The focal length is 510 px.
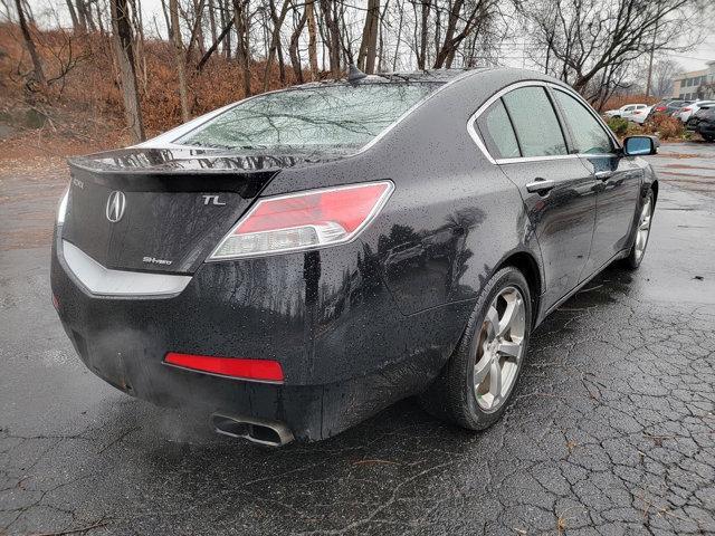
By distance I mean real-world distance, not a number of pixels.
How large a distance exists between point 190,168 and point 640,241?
4.47 meters

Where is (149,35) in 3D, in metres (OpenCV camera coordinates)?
(-10.58, -11.83, 26.08)

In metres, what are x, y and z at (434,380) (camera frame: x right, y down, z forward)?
(0.31, 0.46, 2.10)

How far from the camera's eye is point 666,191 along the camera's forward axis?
10070mm

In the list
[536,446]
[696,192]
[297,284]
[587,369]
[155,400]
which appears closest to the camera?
[297,284]

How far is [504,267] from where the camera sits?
2.29 metres

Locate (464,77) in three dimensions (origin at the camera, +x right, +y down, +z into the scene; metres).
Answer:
(0.51, -0.91, 2.46)

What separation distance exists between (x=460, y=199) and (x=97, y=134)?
2001 centimetres

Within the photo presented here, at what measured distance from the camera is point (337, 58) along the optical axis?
54.2 feet

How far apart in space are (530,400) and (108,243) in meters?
2.09

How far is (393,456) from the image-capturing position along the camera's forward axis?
2186mm

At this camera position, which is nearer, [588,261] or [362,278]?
[362,278]

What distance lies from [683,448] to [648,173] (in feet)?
9.69

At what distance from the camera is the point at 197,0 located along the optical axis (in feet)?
64.3

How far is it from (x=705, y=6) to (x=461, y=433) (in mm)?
36868

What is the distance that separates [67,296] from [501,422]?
196 cm

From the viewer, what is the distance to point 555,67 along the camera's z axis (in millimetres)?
35938

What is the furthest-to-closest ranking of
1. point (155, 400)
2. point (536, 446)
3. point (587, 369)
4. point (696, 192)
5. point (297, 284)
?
point (696, 192), point (587, 369), point (536, 446), point (155, 400), point (297, 284)

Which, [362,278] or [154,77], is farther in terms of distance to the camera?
[154,77]

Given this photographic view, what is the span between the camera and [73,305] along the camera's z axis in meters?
1.96

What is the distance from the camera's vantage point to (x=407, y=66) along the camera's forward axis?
1091 inches

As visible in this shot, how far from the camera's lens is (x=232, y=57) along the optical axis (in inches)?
1075

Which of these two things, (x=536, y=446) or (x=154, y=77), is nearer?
(x=536, y=446)
